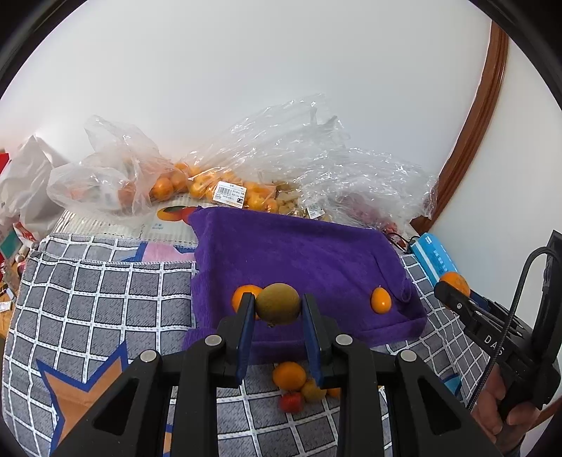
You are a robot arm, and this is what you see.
**What's the z-distance of the kumquat seen at 380,300 from the camera? Measure in millimeters. Digits only.**
286

**Quick one: depth of the grey checked cloth seen at 105,291? Measure in millimeters. Digits only.**
192

**Say the depth of the small brownish-green kiwi seen at 278,303. Measure in millimeters. Digits only.**
109

**Please determine whether the purple towel seen at 299,253 is closer to the camera than pixel 165,241. True or false?**
False.

**Which is nearer to us in this shot, pixel 278,388 or pixel 173,261?**
pixel 278,388

